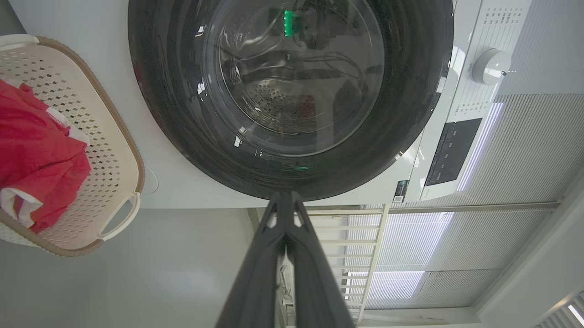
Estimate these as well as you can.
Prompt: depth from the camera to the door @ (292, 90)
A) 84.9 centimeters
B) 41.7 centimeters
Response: B

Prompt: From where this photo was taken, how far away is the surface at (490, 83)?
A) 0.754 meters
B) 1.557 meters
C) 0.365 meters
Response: C

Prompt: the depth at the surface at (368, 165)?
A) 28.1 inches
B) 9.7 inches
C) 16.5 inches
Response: C

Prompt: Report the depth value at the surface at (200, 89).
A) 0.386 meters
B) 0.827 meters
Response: A

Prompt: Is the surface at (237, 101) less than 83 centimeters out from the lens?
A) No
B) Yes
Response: B

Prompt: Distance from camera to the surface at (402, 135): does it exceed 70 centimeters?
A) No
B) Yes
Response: A

